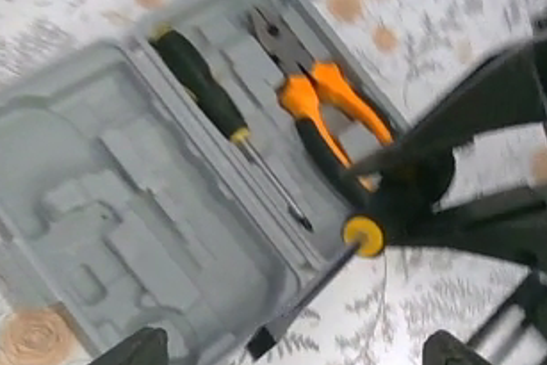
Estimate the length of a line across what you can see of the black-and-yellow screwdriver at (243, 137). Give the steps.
Actual size ≈ 15.0 cm
Opposite edges: (162, 33), (311, 224)
Size in pixels = sqrt((311 - 162)^2 + (224 - 33)^2) = 242 px
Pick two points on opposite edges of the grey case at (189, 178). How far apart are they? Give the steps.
Actual size ≈ 26.6 cm
Opposite edges: (2, 288), (365, 76)
Size in pixels = sqrt((365 - 2)^2 + (288 - 76)^2) = 420 px
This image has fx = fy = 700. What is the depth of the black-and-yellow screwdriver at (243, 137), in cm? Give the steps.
Depth = focal length * actual size / size in pixels = 700 * 15.0 / 242 = 43.4 cm
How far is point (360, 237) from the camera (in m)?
0.242
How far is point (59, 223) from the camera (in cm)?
39.4
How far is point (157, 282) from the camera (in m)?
0.396
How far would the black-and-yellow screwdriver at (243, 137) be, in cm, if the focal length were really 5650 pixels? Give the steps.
Depth = focal length * actual size / size in pixels = 5650 * 15.0 / 242 = 350.2 cm
